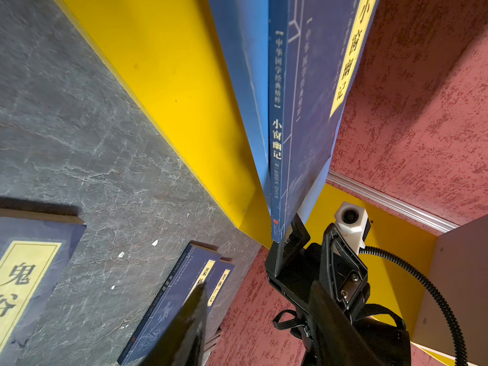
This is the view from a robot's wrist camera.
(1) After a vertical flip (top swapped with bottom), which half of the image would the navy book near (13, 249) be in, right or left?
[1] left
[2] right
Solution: 1
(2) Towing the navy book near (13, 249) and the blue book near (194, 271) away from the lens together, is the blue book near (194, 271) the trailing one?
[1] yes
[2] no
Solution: 2
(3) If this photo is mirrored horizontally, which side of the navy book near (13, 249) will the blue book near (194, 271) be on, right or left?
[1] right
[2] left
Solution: 2
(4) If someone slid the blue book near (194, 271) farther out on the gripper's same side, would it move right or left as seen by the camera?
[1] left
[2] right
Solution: 1
